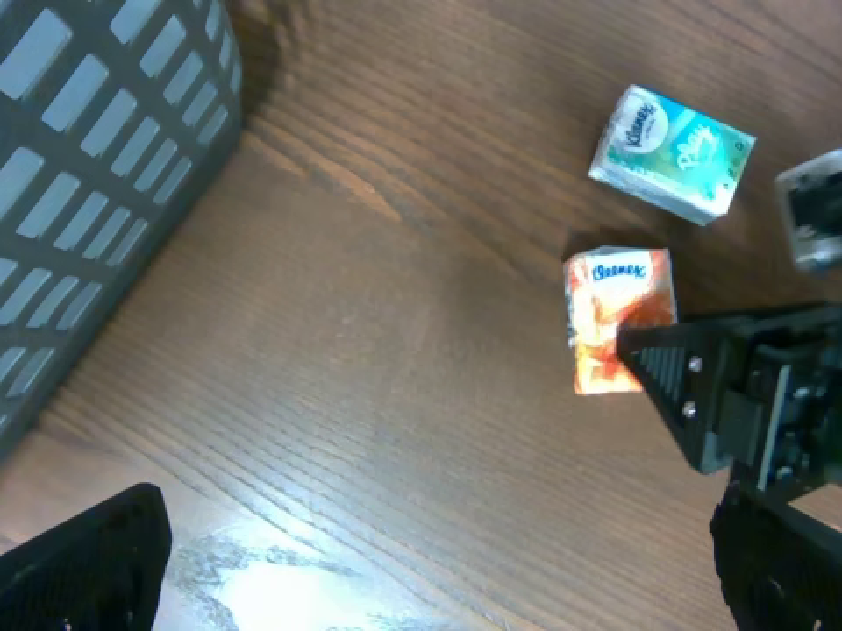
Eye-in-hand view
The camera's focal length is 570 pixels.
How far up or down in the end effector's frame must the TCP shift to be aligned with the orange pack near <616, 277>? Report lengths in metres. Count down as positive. 0.041
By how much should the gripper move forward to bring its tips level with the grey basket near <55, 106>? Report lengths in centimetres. 11.7
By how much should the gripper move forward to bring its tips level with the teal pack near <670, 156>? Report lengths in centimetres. 24.2
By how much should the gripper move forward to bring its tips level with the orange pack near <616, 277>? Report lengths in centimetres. 20.6
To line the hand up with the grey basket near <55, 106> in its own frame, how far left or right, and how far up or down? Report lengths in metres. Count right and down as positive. (-0.119, -0.054)
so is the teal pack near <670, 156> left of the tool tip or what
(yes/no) no
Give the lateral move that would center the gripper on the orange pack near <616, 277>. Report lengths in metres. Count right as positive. 0.095
